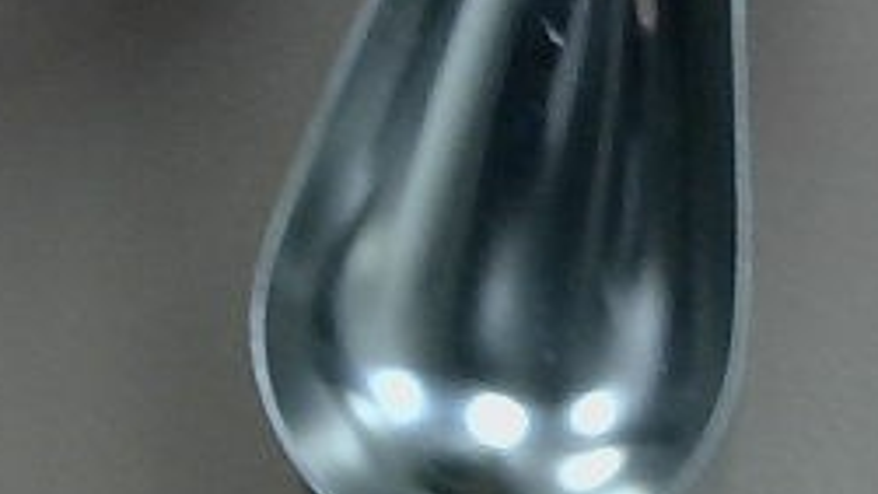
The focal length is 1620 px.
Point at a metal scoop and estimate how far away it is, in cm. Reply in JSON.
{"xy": [501, 271], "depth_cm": 32.8}
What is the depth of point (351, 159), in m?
0.331
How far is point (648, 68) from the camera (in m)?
0.342
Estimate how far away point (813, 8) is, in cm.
35.9
